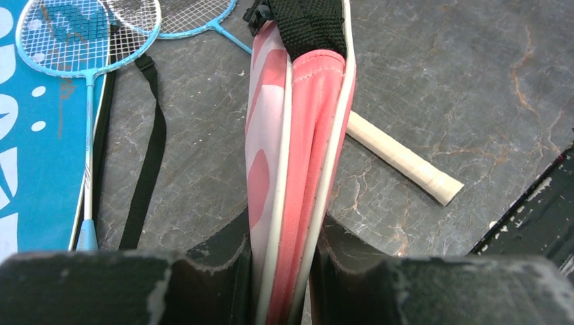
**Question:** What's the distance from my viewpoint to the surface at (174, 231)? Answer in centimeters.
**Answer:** 30.9 cm.

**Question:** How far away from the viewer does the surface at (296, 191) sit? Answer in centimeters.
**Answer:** 8.8 cm.

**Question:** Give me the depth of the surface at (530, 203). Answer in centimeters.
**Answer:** 32.1 cm.

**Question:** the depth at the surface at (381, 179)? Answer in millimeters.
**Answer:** 336 mm.

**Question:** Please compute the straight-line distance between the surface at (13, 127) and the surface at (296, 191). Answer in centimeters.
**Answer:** 43.7 cm.

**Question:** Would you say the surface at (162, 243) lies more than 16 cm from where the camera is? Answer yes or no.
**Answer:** Yes.

